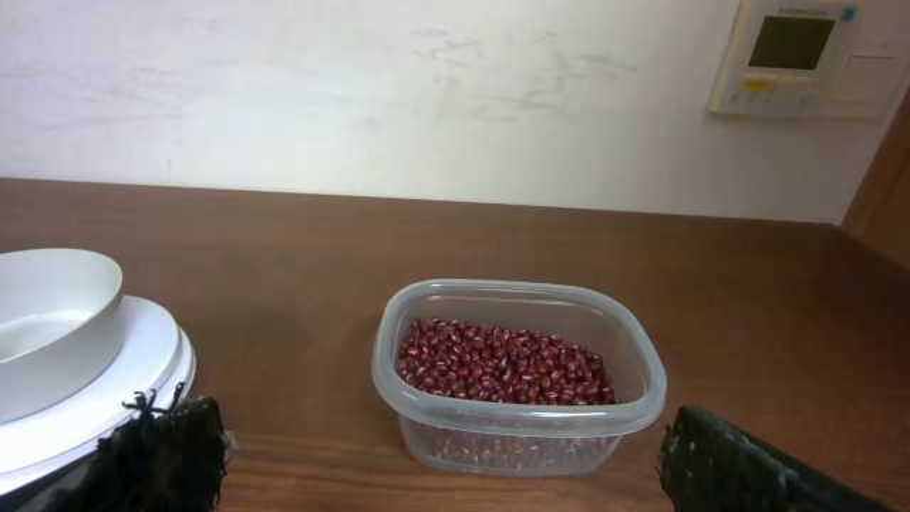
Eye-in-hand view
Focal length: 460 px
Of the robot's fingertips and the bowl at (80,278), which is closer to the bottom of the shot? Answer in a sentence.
The robot's fingertips are nearer the bottom of the shot than the bowl at (80,278).
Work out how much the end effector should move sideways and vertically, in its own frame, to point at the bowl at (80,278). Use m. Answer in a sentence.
The sideways and vertical offset from the gripper's axis to the bowl at (80,278) is 0.244m to the left and 0.066m down.
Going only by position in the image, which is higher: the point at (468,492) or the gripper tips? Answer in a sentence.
The gripper tips are higher in the image.
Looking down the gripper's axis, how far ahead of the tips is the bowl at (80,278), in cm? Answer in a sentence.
Only counting the approach direction, the bowl at (80,278) is forward of the fingertip plane by 19.2cm.
